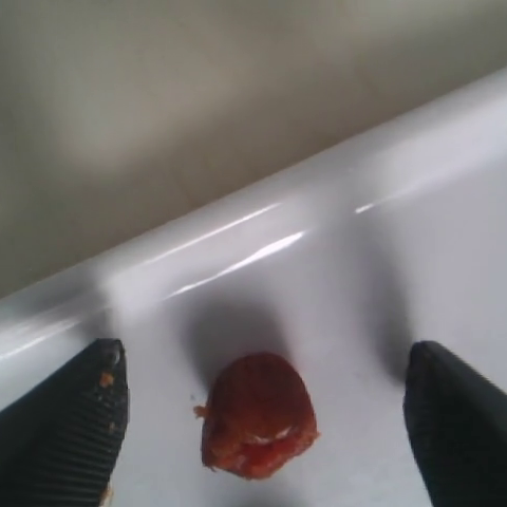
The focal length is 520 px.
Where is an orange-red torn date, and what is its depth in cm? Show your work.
Position in the image: (260, 425)
Edge pixels: (202, 454), (302, 382)
Size in the image = √((302 − 202)² + (454 − 382)²) = 123 px
Real size ≈ 2.7 cm
Distance = focal length × real size / size in the image = 520 × 2.7 / 123 = 11.4 cm
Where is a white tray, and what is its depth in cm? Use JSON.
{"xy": [450, 227], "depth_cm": 12.8}
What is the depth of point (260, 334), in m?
0.13
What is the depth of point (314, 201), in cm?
12.1
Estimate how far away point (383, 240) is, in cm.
12.8
